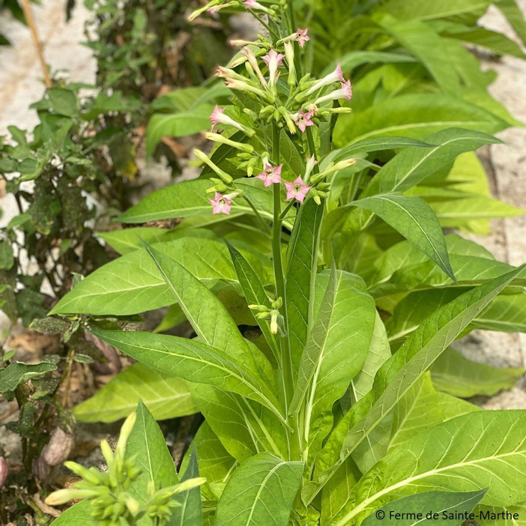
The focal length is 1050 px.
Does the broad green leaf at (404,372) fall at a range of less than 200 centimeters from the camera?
Yes
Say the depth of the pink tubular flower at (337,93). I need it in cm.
94.8 centimeters
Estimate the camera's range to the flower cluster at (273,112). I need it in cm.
88.7 centimeters
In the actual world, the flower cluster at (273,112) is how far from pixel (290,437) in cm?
33.5 centimeters
